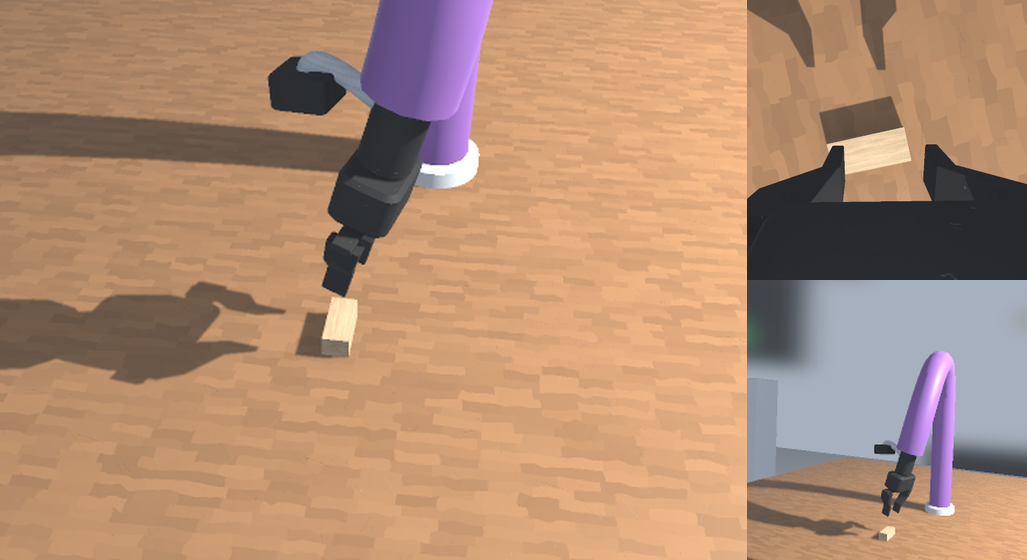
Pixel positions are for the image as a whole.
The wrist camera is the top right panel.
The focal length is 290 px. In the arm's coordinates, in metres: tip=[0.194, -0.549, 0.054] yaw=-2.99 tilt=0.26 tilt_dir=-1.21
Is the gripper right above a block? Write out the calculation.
Block: pixel (874, 149)
Where the gripper would land: (883, 152)
Error right in the picture ≈ -0.006 m
Error up in the picture ≈ 0.002 m
Picture right, in the arm's axes = (cos(yaw), sin(yaw)) = (cos(-2.99), sin(-2.99)) = (-0.989, -0.151)
Picture up, in the arm's axes = (-sin(yaw), cos(yaw)) = (0.151, -0.989)
Move = error right × picture right + error up × picture up = -0.006 × (-0.989, -0.151) + 0.002 × (0.151, -0.989) = (0.006, -0.001) m
Target = tip + move = (0.194, -0.549) + (0.006, -0.001) = (0.200, -0.550) m
Length of the move = √(0.006² + (-0.001)²) = 0.006 m
Lined up (within 0.02 m)? 0.006 < 0.02, so yes
